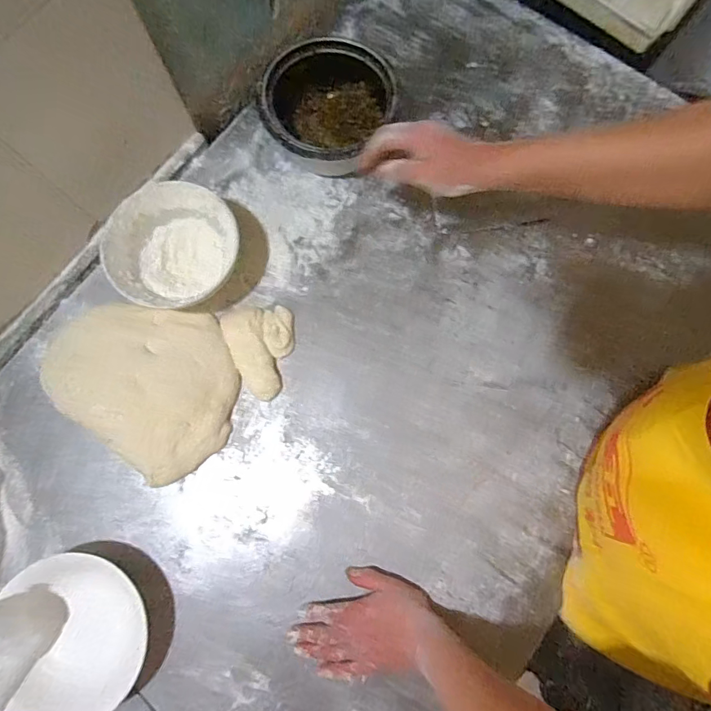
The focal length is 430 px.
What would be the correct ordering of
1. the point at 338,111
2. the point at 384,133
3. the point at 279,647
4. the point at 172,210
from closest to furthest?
1. the point at 384,133
2. the point at 279,647
3. the point at 172,210
4. the point at 338,111

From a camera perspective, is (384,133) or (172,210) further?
(172,210)

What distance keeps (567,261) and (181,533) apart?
64.6cm

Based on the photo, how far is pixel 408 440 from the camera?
571 millimetres

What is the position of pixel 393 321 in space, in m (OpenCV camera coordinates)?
(0.054, -0.048, 0.606)

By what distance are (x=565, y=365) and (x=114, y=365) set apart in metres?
0.595

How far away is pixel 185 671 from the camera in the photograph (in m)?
0.512

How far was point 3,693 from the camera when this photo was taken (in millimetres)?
468

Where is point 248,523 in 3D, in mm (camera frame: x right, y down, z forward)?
(-136, 213, 548)

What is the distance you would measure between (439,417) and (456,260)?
0.751ft

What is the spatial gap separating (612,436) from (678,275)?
360mm

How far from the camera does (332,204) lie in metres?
0.641

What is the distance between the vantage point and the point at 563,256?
0.627 metres

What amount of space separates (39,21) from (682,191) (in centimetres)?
65.4

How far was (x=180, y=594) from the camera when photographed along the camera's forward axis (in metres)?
0.528

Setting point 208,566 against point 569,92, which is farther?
point 569,92

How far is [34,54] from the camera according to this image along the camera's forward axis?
0.459m

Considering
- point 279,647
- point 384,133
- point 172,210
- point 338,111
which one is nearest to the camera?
point 384,133

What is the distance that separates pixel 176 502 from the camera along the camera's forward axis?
0.551 metres

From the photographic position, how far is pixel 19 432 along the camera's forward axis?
0.568 meters

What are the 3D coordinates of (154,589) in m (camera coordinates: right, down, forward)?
(-0.244, 0.284, 0.525)

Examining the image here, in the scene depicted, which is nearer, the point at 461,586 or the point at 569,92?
the point at 461,586

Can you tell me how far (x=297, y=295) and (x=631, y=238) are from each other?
0.494 m
